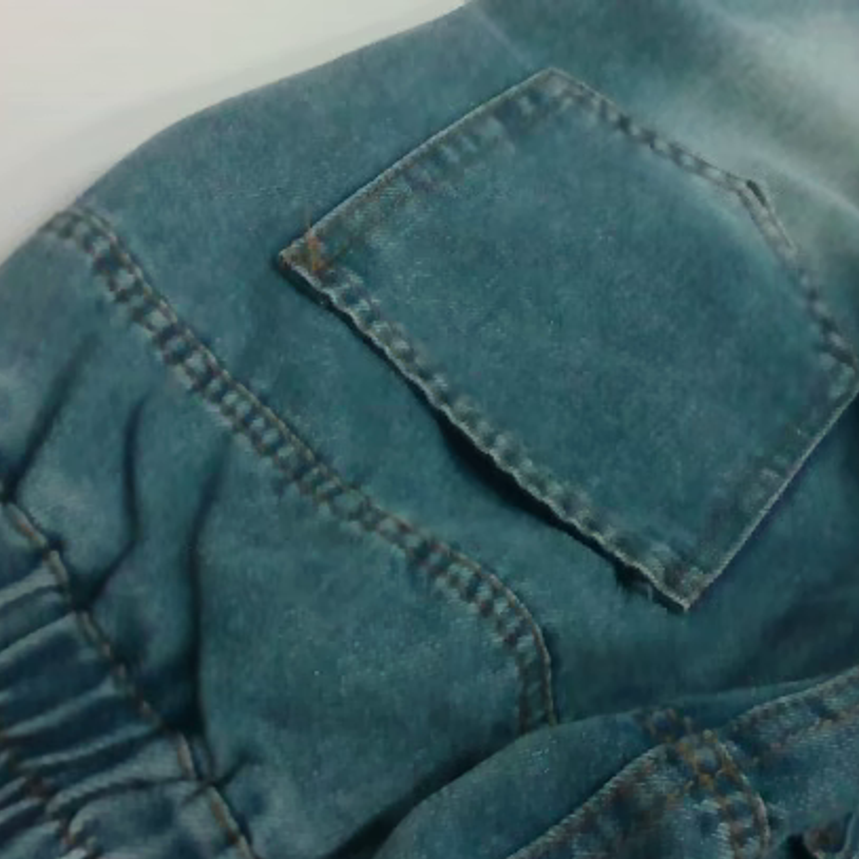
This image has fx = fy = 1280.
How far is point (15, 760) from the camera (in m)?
0.221
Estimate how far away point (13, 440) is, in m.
0.237
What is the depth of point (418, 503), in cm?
27.6
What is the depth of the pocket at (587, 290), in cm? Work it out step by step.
True span ≈ 12.3 cm
Endpoints: (428, 142), (790, 479)
Span in pixels = √((790 − 428)² + (479 − 142)²) = 495 px
Depth = focal length × true span ÷ span in pixels = 1280 × 12.3 ÷ 495 = 31.8 cm
